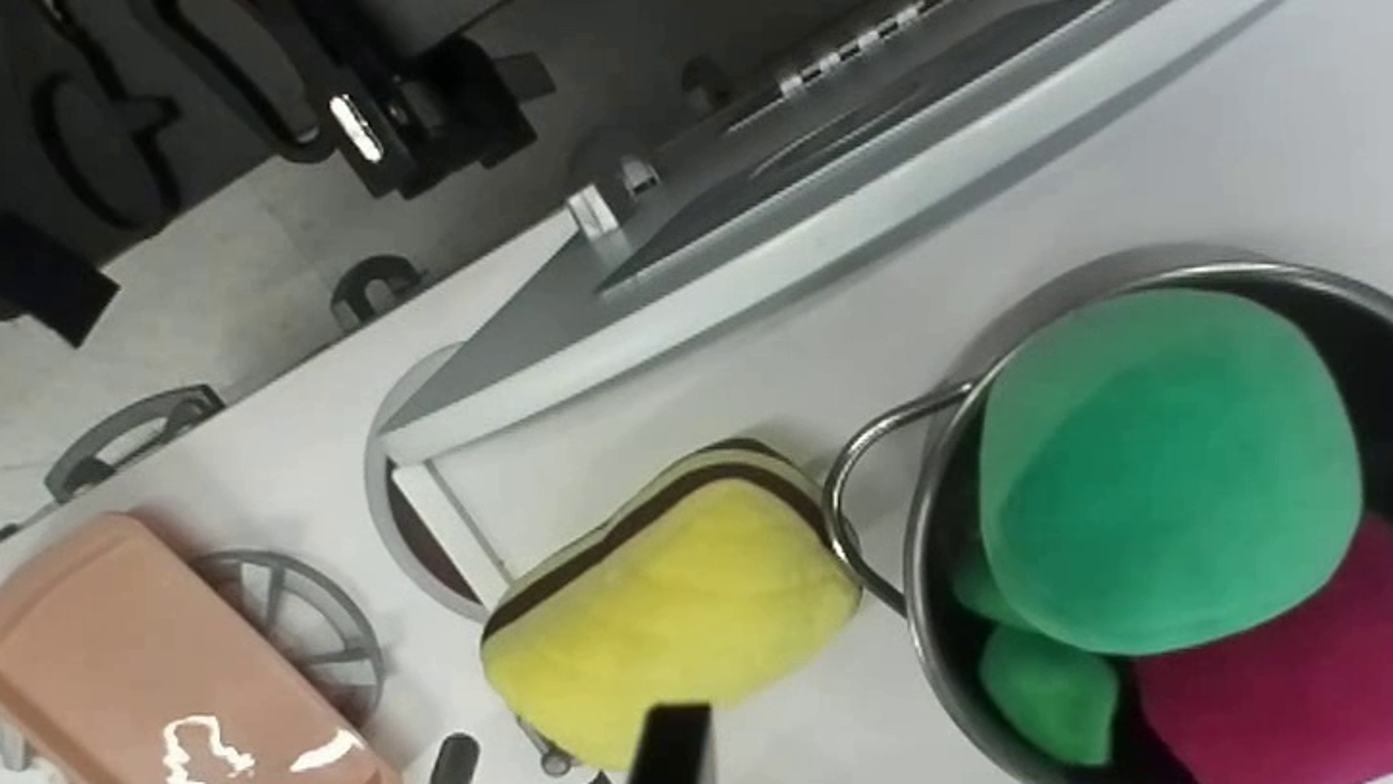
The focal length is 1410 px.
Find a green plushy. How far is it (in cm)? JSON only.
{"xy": [1166, 422], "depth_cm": 22.6}
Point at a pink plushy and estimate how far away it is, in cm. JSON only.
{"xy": [1345, 692], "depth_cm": 26.7}
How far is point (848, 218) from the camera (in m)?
0.26
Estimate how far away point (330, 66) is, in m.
0.38
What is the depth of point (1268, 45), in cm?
29.0
